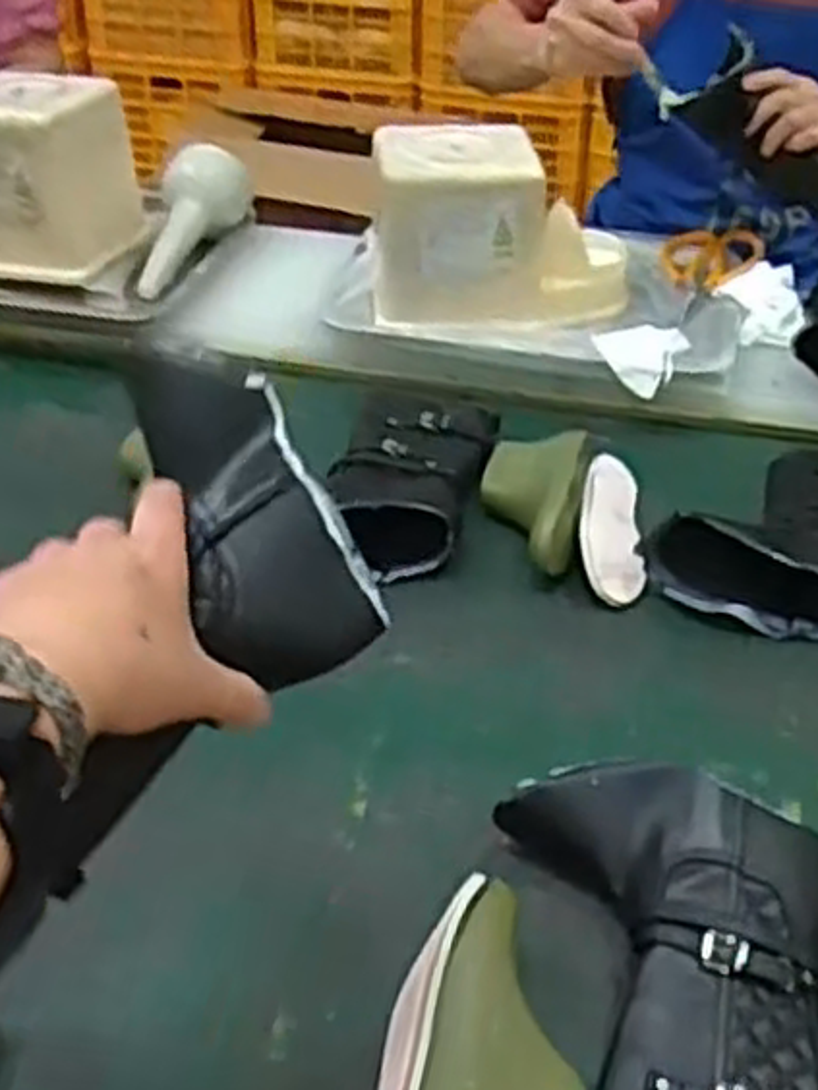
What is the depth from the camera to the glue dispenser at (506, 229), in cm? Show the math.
Edges: (372, 268), (623, 268)
Physical size across the line of sight ≈ 23.5 cm
Apparent size = 623 - 372 = 251 px
Focal length ≈ 1300 px
Depth = focal length × physical size / apparent size = 1300 × 23.5 / 251 = 121.7 cm
